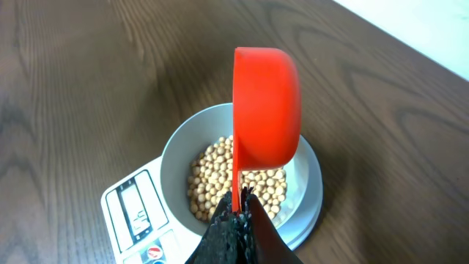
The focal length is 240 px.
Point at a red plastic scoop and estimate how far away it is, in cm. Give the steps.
Location: (266, 86)
Endpoints: (234, 130), (299, 130)
Span in pixels = 299 - 234 = 65 px
Physical span ~ 2.8 cm
Distance = focal length * physical span / span in pixels = 240 * 2.8 / 65 = 10.3 cm
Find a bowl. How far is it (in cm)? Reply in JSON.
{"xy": [209, 125], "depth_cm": 23.0}
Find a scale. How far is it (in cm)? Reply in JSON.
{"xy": [152, 240], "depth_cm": 22.7}
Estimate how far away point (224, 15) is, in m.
0.440
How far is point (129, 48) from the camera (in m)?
0.417
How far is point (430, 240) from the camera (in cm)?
22.0
